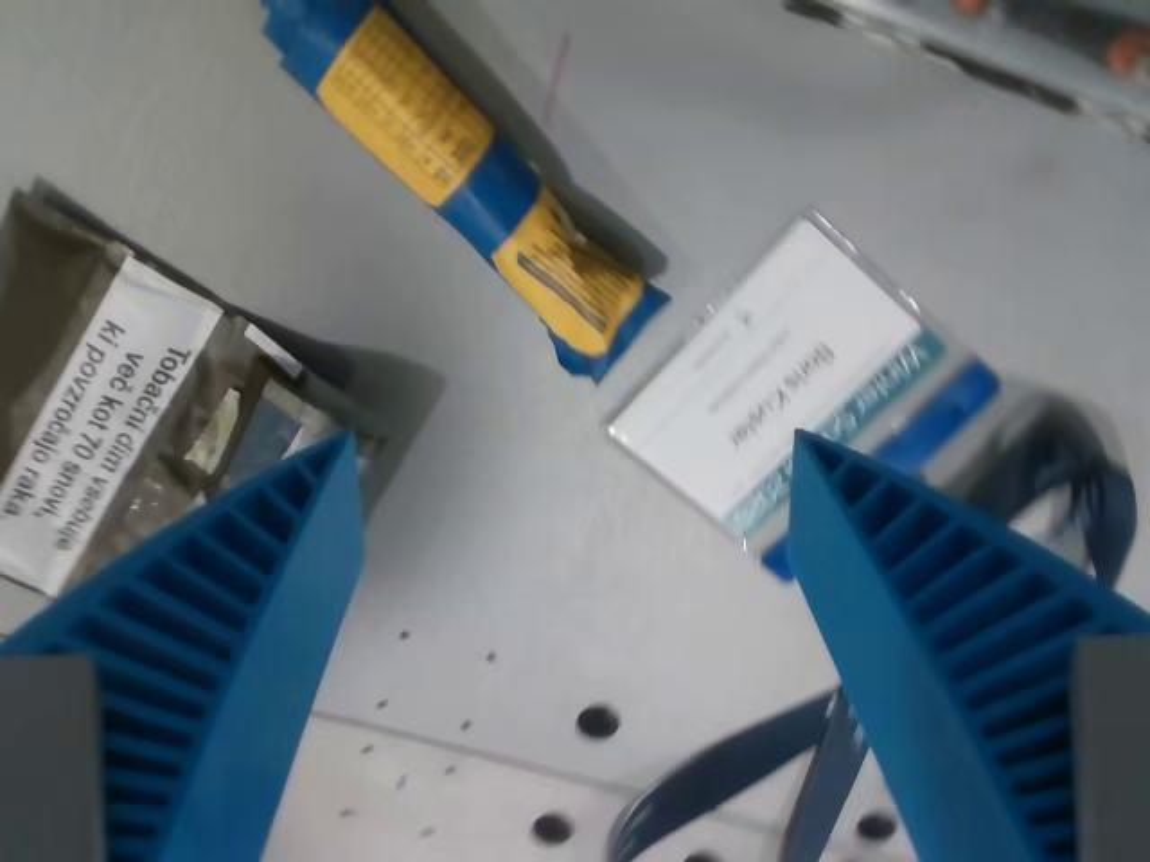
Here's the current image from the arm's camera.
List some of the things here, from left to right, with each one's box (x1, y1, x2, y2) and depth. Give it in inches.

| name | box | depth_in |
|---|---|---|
| blue yellow wrapper | [264, 0, 668, 381] | 12.4 |
| dark blue lanyard | [607, 408, 1137, 862] | 15.1 |
| white name badge | [609, 219, 945, 537] | 15.2 |

